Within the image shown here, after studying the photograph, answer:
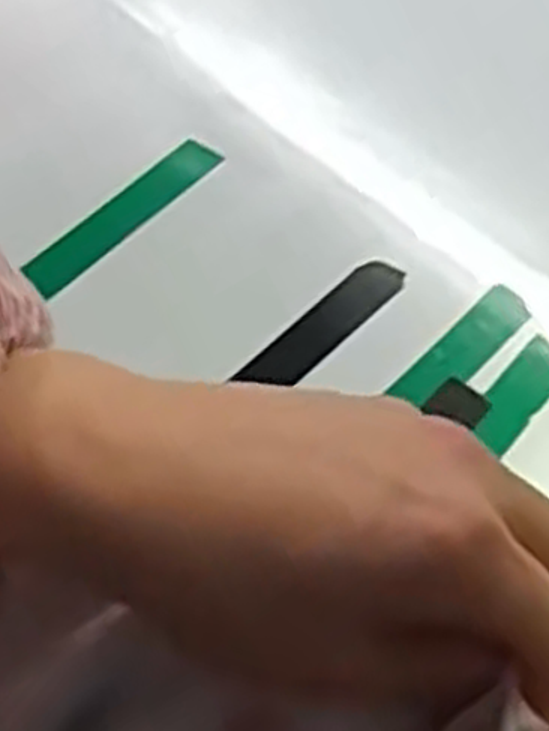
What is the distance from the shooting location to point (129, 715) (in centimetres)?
29.3

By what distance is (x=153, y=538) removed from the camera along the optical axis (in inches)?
9.48

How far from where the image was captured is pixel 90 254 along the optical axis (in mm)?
413

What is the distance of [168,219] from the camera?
42.3 cm

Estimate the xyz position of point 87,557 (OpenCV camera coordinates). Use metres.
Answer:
(-0.040, 0.040, 0.246)

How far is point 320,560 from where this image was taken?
243 mm

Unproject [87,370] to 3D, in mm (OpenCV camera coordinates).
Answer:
(-44, 1, 266)

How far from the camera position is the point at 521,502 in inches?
10.65

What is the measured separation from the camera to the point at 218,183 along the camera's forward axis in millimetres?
434

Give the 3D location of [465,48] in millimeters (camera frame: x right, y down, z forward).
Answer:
(123, -203, 722)

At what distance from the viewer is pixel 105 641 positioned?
0.973ft

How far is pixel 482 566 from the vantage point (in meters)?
0.250
